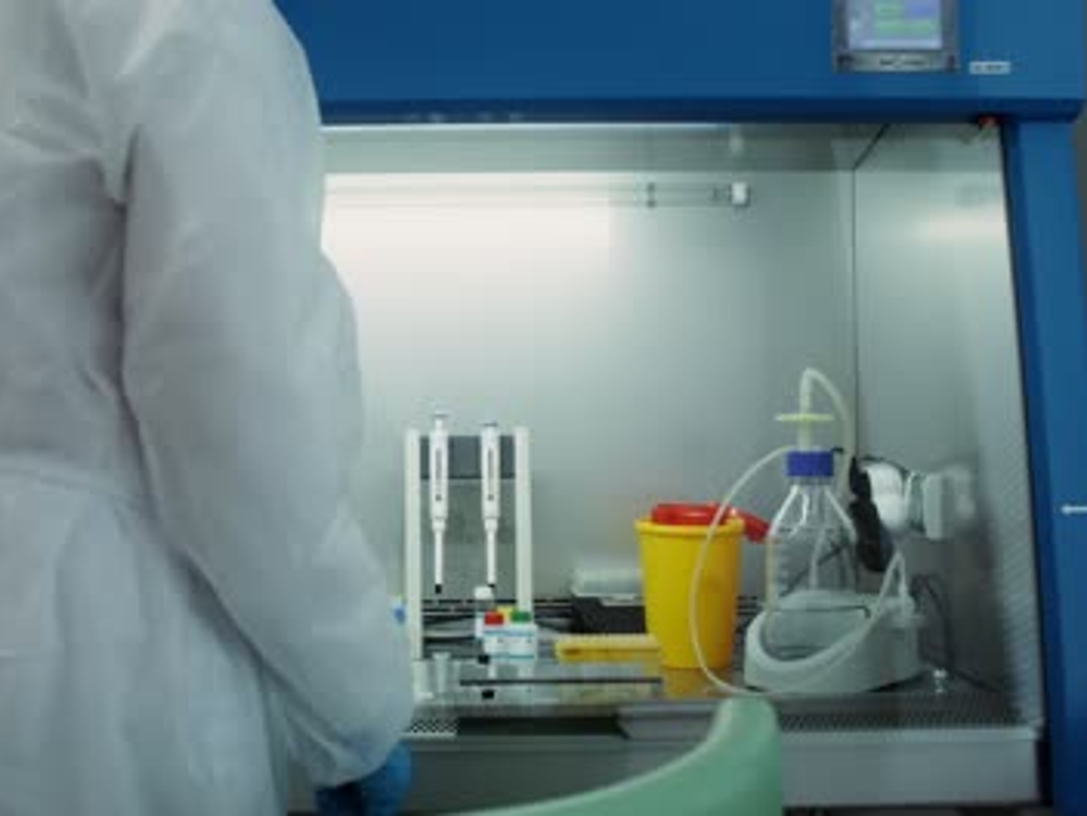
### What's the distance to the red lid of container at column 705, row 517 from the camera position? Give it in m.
1.68 metres

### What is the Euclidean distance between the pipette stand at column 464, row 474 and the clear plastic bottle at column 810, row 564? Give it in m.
0.46 metres

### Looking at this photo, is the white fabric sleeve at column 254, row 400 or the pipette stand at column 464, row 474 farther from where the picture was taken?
the pipette stand

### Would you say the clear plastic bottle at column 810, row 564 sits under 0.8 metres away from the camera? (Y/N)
N

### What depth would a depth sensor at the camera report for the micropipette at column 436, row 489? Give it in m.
1.84 metres

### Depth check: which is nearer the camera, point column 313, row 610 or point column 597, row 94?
point column 313, row 610

